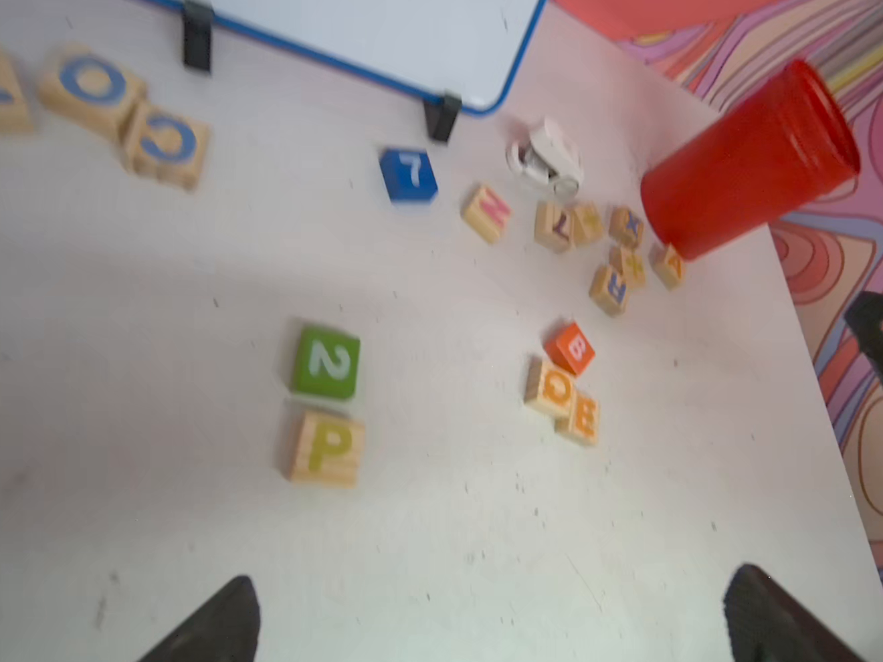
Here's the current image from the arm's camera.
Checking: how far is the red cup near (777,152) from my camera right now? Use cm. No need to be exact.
38 cm
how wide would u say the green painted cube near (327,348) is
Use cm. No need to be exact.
3 cm
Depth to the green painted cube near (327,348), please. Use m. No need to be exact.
0.23 m
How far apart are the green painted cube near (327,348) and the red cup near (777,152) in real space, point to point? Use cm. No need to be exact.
40 cm
